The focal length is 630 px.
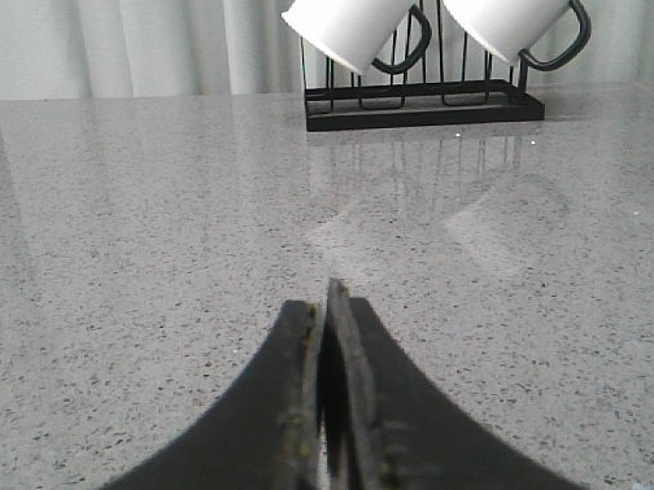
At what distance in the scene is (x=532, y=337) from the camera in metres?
0.281

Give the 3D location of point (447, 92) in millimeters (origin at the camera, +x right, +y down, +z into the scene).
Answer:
(135, -172, 709)

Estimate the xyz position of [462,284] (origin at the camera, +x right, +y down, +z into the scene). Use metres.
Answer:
(0.069, 0.020, 0.325)

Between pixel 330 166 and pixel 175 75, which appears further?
pixel 175 75

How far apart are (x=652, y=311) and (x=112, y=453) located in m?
0.237

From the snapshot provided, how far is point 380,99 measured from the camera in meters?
0.698

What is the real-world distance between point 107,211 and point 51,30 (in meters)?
0.417

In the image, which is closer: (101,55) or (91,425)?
(91,425)

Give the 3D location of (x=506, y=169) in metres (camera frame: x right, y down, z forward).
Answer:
(0.135, -0.057, 0.479)

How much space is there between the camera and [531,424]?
23.5 cm

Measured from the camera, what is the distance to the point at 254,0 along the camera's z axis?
71.4 cm

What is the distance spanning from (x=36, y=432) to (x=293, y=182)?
0.272 m

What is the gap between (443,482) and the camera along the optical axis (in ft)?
0.214

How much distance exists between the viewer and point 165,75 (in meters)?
0.755

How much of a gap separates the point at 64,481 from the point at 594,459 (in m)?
0.176

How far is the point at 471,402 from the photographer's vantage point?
245 millimetres

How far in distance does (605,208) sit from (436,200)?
0.105 m

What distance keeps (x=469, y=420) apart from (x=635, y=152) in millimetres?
493

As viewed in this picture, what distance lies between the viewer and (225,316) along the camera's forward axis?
30.6cm

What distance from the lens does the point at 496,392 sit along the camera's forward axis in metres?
0.250

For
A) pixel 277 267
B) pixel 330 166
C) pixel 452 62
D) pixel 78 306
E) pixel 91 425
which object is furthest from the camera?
pixel 452 62

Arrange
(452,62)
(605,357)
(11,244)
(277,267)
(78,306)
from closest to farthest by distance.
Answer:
(605,357), (78,306), (277,267), (11,244), (452,62)

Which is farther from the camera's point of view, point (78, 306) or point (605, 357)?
point (78, 306)
